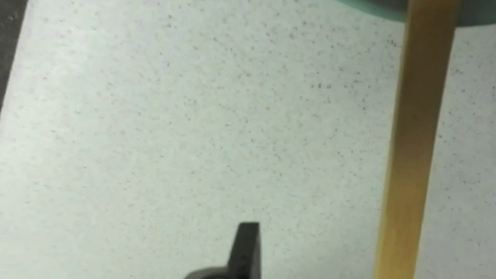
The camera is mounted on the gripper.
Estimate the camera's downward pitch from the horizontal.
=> 48°
